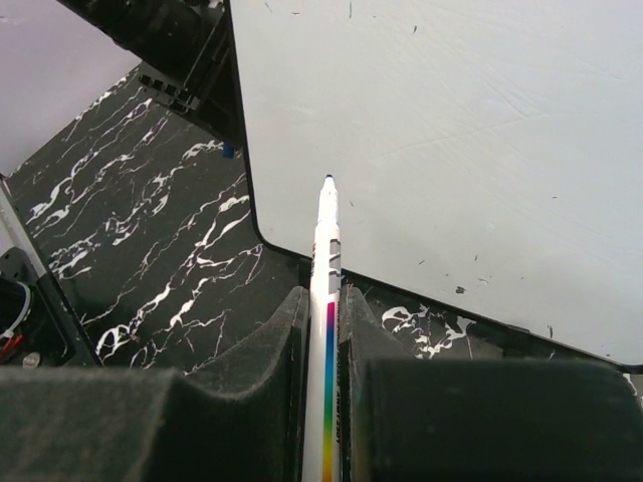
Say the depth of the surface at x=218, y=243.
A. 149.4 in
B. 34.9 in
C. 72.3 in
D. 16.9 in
D. 16.9 in
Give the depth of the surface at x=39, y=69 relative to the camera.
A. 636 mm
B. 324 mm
A. 636 mm
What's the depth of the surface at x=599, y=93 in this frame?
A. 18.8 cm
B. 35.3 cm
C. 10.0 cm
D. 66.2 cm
A. 18.8 cm
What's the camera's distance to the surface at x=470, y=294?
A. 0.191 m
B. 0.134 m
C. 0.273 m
C. 0.273 m
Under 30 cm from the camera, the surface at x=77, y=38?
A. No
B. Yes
A. No
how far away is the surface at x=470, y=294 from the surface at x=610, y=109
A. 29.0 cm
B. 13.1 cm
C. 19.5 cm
B. 13.1 cm
